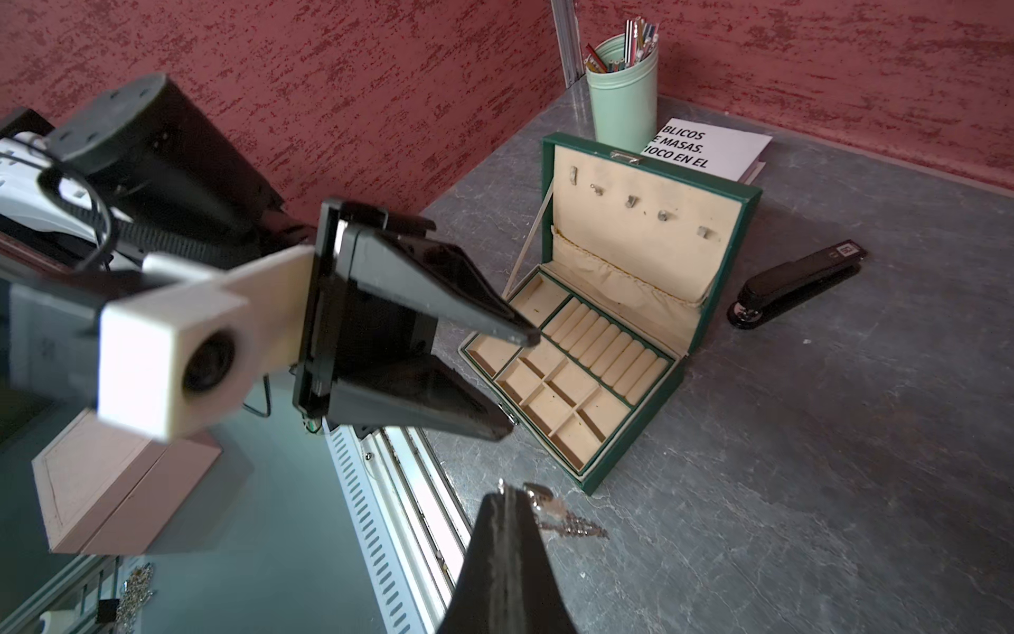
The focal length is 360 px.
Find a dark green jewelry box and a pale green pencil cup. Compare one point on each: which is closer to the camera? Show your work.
Dark green jewelry box: at (642, 221), depth: about 37.9 cm
Pale green pencil cup: at (625, 91), depth: about 54.1 cm
Comparison: 37.9 < 54.1
Closer: dark green jewelry box
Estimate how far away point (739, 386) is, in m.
0.41
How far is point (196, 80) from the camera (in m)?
0.53
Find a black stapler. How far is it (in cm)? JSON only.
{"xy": [787, 285], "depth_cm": 39.3}
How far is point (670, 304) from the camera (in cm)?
38.9
